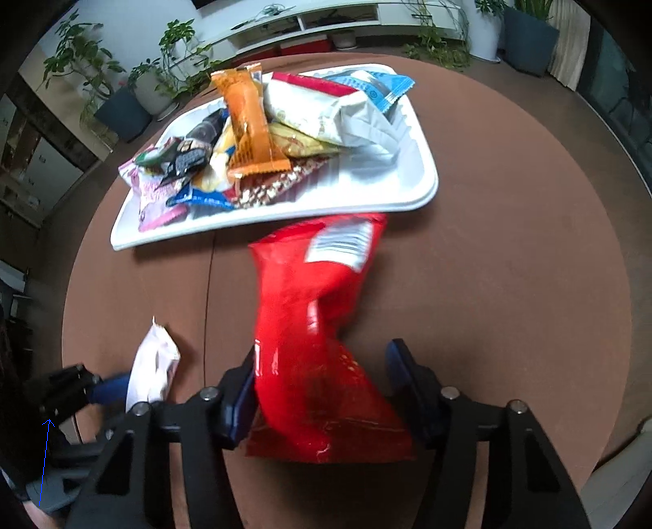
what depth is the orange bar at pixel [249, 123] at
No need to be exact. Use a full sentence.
In this image, the depth of the orange bar at pixel [249, 123] is roughly 14 cm.
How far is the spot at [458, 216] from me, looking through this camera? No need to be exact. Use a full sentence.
The distance from the camera to the spot at [458, 216] comes out to 14 cm.
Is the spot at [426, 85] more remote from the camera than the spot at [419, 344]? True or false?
True
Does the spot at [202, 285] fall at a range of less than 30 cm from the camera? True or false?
True
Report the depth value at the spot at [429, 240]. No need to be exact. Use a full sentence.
The spot at [429, 240] sits 14 cm from the camera.
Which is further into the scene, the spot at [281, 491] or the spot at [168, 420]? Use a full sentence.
Of the pair the spot at [281, 491] and the spot at [168, 420], the one farther out is the spot at [281, 491].
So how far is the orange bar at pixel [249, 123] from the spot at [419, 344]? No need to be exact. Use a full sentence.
Taking depth into account, the orange bar at pixel [249, 123] and the spot at [419, 344] are 18 cm apart.
